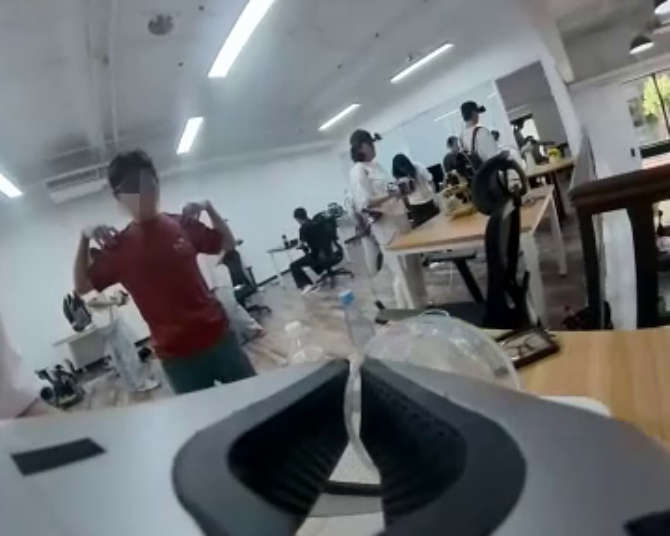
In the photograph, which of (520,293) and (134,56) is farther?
(134,56)

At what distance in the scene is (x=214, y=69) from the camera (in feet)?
7.178

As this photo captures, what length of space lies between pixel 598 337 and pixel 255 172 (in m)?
5.609

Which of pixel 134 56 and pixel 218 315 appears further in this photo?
pixel 134 56

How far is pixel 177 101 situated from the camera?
3698 mm

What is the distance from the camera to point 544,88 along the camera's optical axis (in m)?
3.352

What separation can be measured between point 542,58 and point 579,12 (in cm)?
177.4

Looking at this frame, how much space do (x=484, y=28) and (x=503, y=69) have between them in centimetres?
82.1

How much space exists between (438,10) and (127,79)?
15.365 feet

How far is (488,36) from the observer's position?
339.9 centimetres

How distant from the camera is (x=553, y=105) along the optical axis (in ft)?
11.157

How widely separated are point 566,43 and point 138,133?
28.405 ft

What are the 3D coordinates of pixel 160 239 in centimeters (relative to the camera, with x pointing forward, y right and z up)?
(103.6, -69.8, 9.8)

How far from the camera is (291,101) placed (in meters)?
5.220

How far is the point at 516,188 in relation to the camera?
804mm

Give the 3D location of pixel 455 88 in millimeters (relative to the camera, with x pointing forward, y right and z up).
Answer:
(4240, 2210, 3275)

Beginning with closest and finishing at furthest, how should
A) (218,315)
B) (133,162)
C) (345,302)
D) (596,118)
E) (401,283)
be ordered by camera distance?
(345,302) → (133,162) → (218,315) → (401,283) → (596,118)

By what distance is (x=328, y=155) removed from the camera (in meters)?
5.956

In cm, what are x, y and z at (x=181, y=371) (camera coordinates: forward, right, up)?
(110.9, -64.3, -44.7)

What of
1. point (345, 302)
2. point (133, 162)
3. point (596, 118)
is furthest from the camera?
point (596, 118)

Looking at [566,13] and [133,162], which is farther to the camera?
[566,13]

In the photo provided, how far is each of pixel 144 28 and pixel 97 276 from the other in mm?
2945

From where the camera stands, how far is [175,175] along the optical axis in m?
4.534
